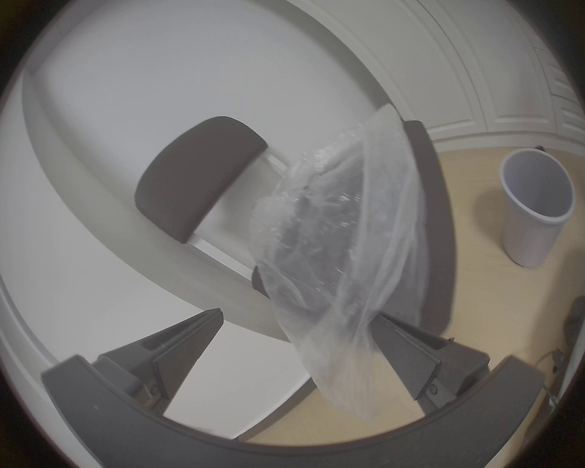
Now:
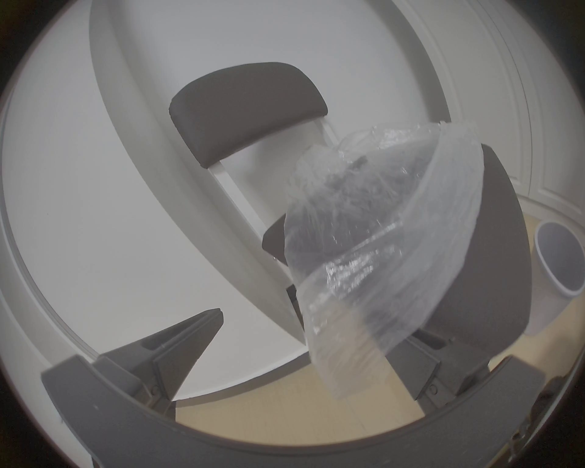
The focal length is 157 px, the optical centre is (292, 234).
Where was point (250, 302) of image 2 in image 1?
[260, 334]
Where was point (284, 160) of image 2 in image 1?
[249, 199]
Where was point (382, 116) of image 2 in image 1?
[323, 120]
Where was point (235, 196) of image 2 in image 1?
[217, 255]
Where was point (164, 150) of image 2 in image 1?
[146, 234]
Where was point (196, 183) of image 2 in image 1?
[183, 249]
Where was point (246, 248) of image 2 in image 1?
[246, 286]
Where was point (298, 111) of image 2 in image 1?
[241, 160]
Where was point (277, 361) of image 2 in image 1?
[307, 373]
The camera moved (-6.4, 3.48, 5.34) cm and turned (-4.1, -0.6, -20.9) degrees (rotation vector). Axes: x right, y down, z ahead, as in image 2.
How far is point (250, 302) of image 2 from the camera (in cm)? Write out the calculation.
Same point in image 1: (260, 334)
Lens distortion: too large to triangulate
Depth by eye ≈ 29.1 cm
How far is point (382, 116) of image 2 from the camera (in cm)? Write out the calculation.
Same point in image 1: (323, 120)
Lens distortion: too large to triangulate
Depth by eye ≈ 53.8 cm
